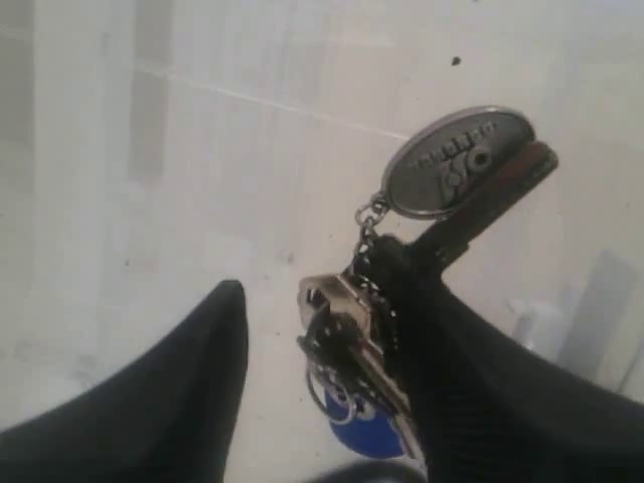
The photo places the spot at pixel (255,224) at a depth of 0.298 m.
In this image, the depth of the spot at pixel (559,319) is roughly 0.269 m.
The camera sees the spot at pixel (261,155) at a depth of 0.284 m.
The camera sees the spot at pixel (146,282) at a depth of 0.327 m.
The spot at pixel (628,160) appears at a camera distance of 0.244 m.
